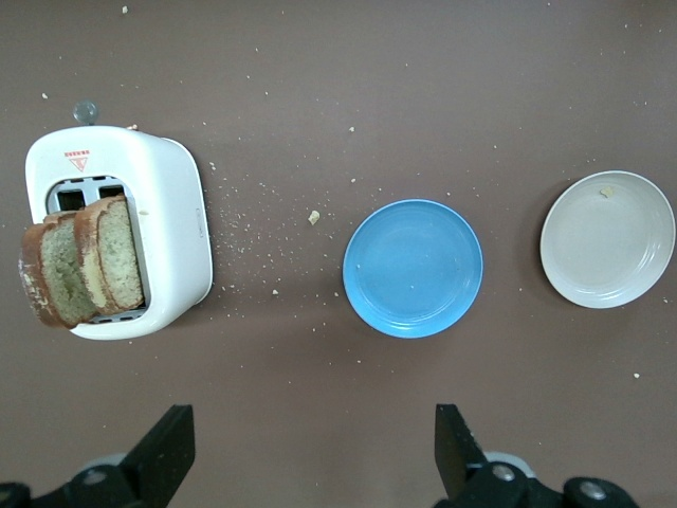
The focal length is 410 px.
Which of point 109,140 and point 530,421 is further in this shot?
point 530,421

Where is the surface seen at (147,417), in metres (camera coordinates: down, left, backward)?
(0.242, 0.296, -0.620)

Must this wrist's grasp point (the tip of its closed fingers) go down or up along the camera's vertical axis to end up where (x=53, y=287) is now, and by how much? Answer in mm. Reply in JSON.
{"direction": "up", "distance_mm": 37}

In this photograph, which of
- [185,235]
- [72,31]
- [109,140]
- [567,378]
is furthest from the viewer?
[567,378]

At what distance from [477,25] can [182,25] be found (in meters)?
0.394

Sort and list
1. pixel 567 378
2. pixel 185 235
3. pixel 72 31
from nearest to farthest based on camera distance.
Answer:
pixel 185 235
pixel 72 31
pixel 567 378

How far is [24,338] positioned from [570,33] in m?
0.885

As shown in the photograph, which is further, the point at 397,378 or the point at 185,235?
the point at 397,378

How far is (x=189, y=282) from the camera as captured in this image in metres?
0.480

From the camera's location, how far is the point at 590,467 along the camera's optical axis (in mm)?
664

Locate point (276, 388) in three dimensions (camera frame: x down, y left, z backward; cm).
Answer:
(19.8, 9.9, -62.1)

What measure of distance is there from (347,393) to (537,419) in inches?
12.12

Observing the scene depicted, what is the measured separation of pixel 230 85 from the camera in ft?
1.800

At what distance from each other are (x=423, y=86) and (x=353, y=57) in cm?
10.2

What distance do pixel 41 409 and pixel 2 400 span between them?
56 millimetres

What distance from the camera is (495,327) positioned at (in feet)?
2.029

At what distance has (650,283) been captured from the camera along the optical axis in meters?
0.591

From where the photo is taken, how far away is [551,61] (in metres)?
0.561

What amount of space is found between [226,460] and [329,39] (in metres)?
0.638

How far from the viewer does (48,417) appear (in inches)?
24.12

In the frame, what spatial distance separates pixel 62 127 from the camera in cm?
54.8

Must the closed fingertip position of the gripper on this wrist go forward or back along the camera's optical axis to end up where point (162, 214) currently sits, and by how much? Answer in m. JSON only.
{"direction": "forward", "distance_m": 0.261}

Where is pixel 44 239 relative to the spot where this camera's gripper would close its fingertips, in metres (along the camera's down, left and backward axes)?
(-0.079, 0.250, -0.192)

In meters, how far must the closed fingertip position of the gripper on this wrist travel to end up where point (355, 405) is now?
0.496

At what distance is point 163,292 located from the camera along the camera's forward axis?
0.429 m

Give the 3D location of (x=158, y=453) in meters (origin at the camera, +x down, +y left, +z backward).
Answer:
(0.058, 0.055, -0.121)

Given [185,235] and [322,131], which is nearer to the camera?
[185,235]
